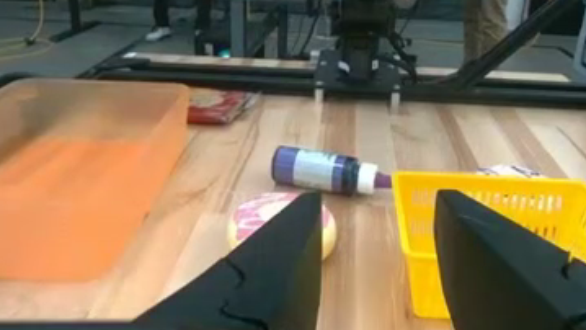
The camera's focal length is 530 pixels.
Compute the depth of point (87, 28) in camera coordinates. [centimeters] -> 458.6 centimeters
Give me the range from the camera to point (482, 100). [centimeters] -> 73.3 centimeters
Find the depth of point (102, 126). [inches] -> 22.9 inches
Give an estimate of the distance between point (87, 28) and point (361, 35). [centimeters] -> 441.6 centimeters
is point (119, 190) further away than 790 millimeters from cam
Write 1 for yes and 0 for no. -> 0
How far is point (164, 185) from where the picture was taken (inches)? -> 20.1 inches
